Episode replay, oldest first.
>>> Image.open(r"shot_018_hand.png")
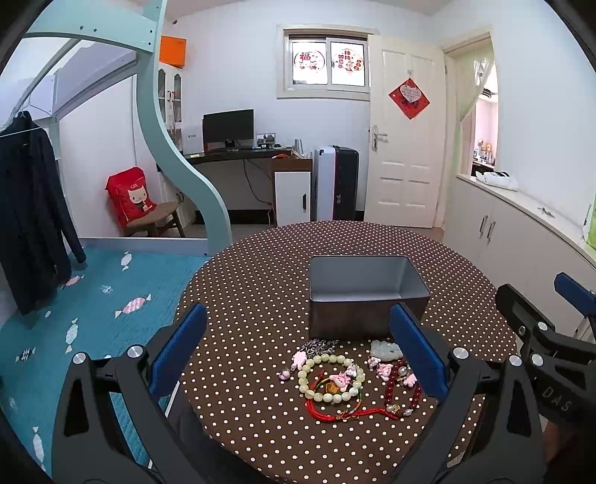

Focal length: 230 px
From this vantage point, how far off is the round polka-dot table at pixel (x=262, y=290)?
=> Around 0.35 meters.
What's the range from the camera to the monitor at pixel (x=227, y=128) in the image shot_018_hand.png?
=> Around 1.95 meters.
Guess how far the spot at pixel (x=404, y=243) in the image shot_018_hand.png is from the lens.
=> Around 0.49 meters.
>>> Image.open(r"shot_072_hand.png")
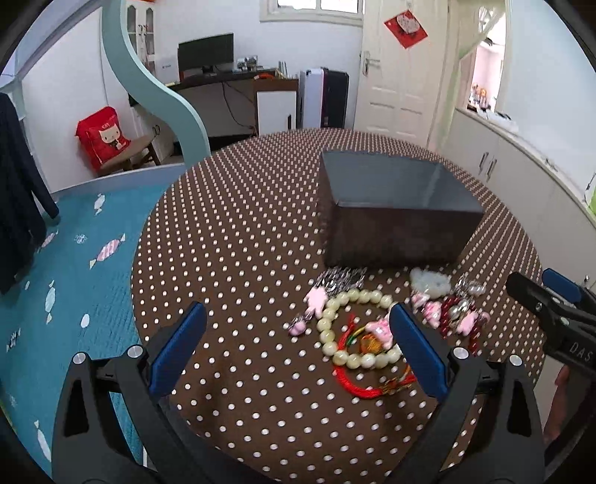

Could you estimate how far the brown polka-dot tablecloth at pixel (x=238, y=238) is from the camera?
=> Around 0.22 meters.
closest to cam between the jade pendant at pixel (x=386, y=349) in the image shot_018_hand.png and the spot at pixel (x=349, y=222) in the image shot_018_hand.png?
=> The jade pendant at pixel (x=386, y=349) in the image shot_018_hand.png.
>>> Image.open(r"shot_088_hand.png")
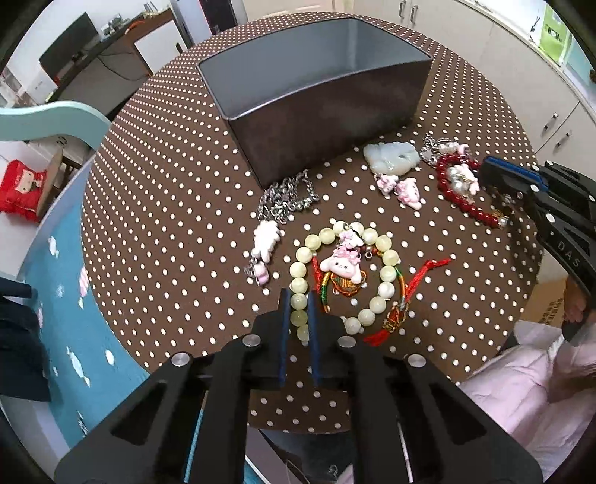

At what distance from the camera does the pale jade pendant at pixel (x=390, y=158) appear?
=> Around 0.14 meters.
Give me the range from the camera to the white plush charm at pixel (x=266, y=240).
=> Around 0.13 meters.
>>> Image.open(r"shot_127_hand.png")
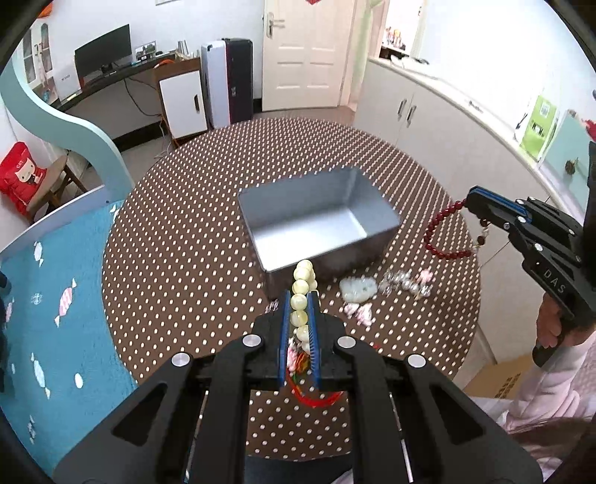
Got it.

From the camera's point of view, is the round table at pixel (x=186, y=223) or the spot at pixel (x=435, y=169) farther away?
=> The spot at pixel (x=435, y=169).
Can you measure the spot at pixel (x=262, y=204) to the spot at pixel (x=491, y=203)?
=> Around 0.22 meters.
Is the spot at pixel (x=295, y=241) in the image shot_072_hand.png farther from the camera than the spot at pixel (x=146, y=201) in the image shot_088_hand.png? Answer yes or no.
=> Yes.
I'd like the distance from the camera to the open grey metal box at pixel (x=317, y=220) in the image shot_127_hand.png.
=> Around 0.29 meters.
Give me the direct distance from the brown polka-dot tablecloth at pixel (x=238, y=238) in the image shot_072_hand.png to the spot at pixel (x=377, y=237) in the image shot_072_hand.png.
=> Around 0.13 meters.
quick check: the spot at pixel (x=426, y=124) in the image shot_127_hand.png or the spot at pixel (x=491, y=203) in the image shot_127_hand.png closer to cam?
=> The spot at pixel (x=491, y=203) in the image shot_127_hand.png.
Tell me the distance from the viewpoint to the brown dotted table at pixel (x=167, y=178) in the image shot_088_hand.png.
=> Around 0.17 meters.
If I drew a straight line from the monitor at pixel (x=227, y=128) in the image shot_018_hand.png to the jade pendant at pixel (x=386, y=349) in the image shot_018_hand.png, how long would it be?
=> Around 2.24 meters.
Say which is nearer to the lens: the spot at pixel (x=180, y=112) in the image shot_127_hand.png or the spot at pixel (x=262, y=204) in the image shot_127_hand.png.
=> The spot at pixel (x=262, y=204) in the image shot_127_hand.png.
